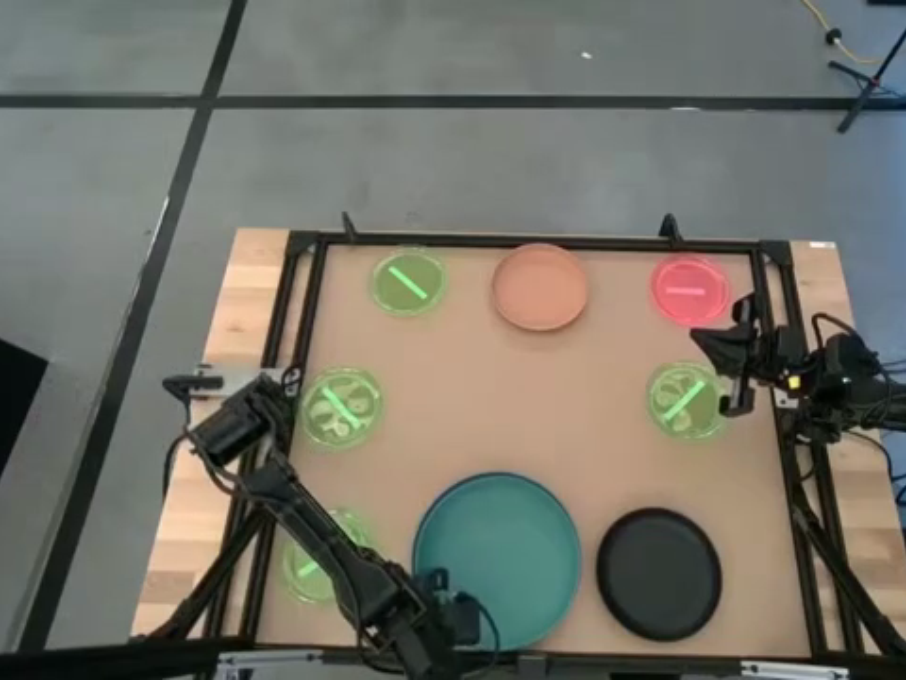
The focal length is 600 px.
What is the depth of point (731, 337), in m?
0.835
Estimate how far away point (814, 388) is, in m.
0.848
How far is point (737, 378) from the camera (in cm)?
83.4
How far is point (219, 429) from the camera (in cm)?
66.8
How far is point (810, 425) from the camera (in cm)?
92.5
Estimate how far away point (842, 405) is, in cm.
83.5
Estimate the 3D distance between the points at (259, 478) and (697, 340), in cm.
57.9
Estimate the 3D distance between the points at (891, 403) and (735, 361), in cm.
23.3
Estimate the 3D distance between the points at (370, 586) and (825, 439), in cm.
70.8
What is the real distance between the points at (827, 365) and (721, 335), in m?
0.139
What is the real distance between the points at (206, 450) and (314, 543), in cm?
15.9
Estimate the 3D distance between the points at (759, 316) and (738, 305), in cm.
5.4
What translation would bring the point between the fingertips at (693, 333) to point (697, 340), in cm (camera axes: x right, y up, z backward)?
0.6, -1.0, -0.3
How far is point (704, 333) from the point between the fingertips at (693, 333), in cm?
1.5
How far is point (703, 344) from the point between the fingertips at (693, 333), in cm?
2.1
